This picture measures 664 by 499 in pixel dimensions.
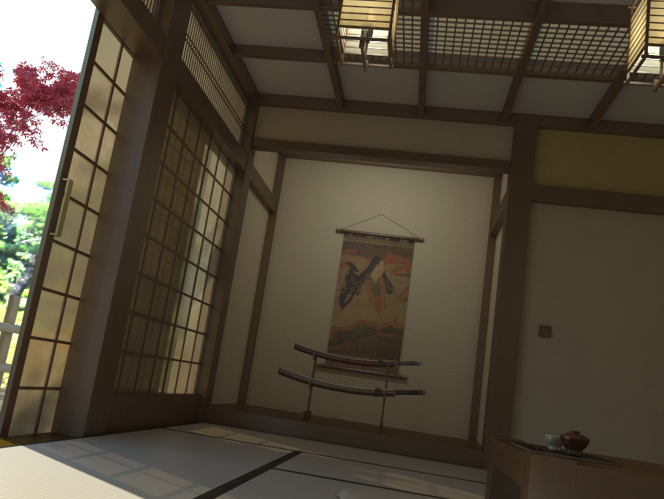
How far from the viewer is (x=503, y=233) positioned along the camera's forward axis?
18.2 feet

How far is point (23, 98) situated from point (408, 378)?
5.23 m

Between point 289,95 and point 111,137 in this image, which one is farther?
point 289,95

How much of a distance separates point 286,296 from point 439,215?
1.87 metres

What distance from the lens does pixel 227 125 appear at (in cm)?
551

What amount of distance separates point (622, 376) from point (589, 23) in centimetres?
274

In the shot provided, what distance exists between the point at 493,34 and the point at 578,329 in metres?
2.44

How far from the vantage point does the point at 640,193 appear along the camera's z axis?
5.50 metres

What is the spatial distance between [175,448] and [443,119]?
12.1 feet

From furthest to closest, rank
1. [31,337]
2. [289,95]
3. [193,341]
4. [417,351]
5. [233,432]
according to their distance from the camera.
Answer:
[417,351], [289,95], [193,341], [233,432], [31,337]

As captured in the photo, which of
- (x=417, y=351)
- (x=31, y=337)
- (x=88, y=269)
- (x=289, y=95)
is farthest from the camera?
(x=417, y=351)

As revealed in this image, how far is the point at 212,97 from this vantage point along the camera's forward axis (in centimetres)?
506

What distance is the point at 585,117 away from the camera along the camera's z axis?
5608mm

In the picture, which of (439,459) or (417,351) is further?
(417,351)

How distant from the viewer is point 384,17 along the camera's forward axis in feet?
8.54

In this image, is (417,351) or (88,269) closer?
(88,269)

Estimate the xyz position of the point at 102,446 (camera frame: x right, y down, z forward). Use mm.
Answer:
(-1132, 969, 3167)

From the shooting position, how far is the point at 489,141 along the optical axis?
5.74m

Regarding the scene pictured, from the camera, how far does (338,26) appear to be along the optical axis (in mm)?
2614

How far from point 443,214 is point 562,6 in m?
3.11

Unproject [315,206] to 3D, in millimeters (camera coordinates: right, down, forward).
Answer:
(-184, -476, 7228)

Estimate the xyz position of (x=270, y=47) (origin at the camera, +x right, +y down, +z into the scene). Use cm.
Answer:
(-49, -160, 515)

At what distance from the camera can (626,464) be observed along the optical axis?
234 cm
